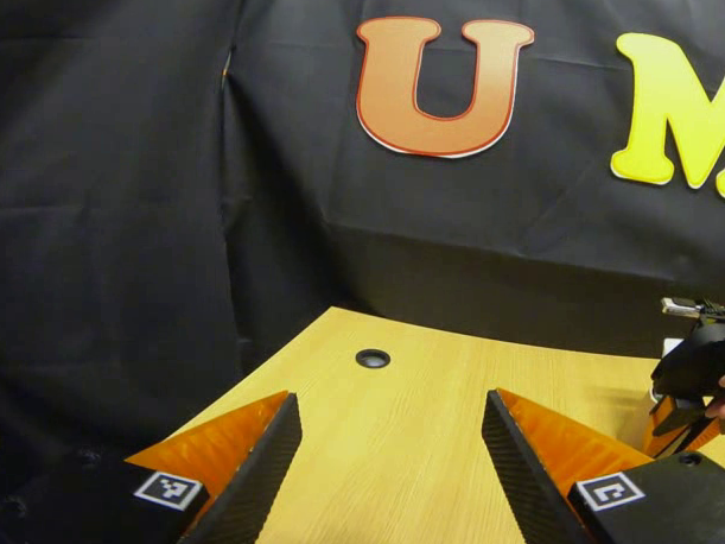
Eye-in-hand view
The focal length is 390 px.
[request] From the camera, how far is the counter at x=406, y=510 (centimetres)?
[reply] about 32.4 cm
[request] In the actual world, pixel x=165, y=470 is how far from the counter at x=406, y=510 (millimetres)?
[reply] about 336 mm
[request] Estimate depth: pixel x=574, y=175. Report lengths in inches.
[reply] about 21.7 in
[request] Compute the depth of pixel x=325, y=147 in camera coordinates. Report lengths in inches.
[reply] about 26.8 in
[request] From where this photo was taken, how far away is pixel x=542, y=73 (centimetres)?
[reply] about 51.0 cm
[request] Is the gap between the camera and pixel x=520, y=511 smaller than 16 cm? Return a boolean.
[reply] true
